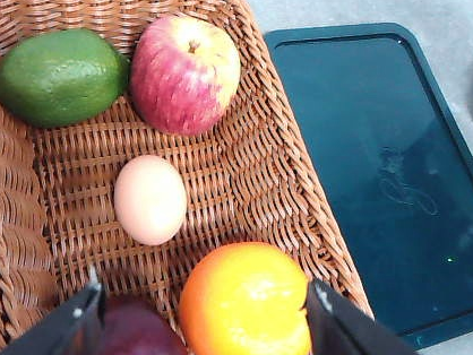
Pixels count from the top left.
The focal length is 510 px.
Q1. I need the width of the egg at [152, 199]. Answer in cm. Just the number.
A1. 4.4

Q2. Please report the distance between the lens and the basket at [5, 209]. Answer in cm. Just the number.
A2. 27.1

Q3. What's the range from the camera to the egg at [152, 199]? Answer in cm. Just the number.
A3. 30.4

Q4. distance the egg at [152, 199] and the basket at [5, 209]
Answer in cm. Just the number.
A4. 8.0

